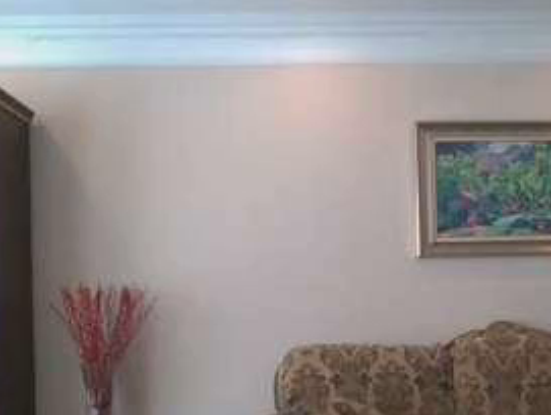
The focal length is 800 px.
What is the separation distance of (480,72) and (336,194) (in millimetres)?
890

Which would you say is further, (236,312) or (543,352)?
(236,312)

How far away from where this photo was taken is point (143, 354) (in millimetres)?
3670

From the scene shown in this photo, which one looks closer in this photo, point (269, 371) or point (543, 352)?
point (543, 352)

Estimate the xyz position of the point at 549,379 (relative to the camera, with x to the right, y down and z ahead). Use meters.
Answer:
(1.162, 0.722, 3.222)

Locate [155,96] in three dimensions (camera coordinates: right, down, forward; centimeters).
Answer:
(-52.4, -49.0, 386.8)

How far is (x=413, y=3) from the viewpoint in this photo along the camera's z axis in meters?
3.69

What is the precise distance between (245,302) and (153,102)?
3.273 feet

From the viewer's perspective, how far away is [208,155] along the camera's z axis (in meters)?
3.80

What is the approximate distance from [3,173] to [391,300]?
172.1 cm

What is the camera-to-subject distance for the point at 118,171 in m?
3.82

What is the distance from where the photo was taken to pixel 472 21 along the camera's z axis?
3.77m

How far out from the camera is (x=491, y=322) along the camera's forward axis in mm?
3544

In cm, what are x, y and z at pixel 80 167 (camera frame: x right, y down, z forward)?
(-85.7, -16.4, 383.8)

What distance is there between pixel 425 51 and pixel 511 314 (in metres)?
1.28

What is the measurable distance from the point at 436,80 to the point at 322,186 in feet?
2.39

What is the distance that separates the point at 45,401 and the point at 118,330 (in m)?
0.47

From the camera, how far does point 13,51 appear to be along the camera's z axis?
395.6cm

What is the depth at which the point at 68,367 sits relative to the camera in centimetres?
369.0

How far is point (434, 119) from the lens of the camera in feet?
12.26
